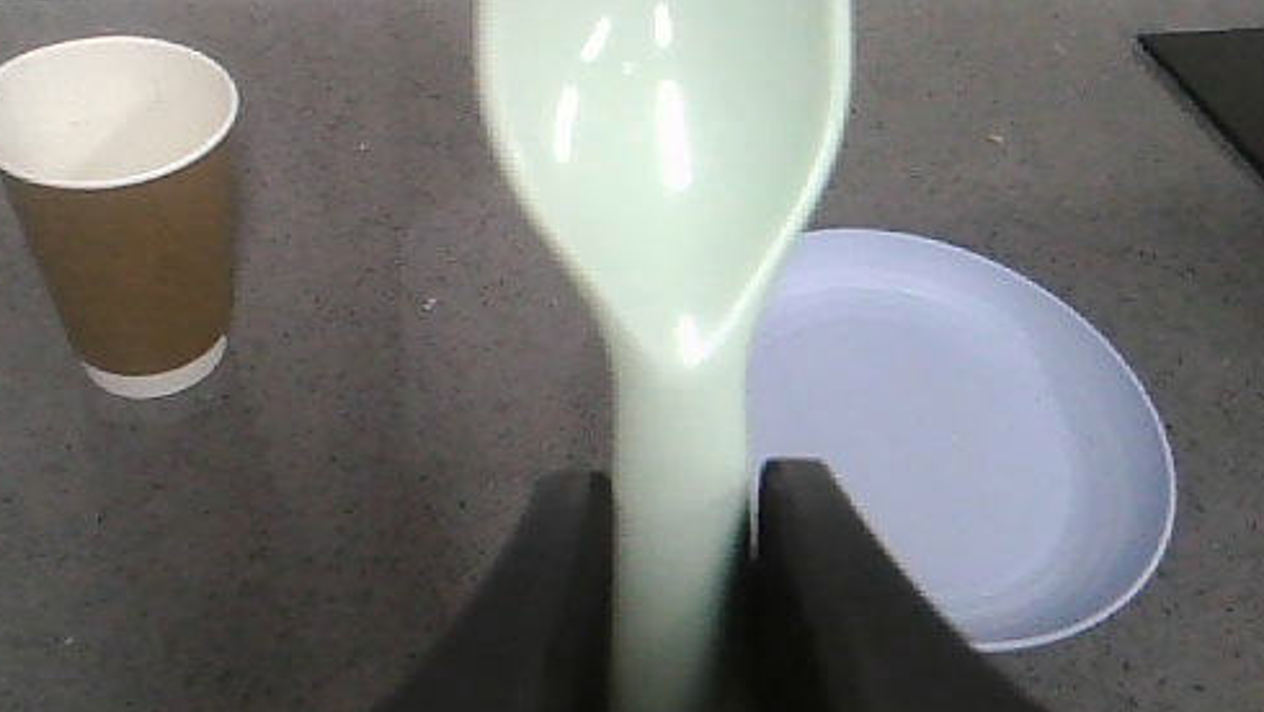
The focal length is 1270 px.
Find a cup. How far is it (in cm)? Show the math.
Location: (104, 130)
Edges: (72, 43), (221, 361)
Size in pixels = √((221 − 72)² + (361 − 43)²) = 351 px
Physical size ≈ 14.3 cm
Distance from the camera = focal length × physical size ÷ size in pixels = 1270 × 14.3 ÷ 351 = 51.7 cm
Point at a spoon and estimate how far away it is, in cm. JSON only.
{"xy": [666, 34], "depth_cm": 14.0}
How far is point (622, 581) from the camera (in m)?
0.117
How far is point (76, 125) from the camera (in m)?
0.498
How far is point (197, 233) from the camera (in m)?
0.477
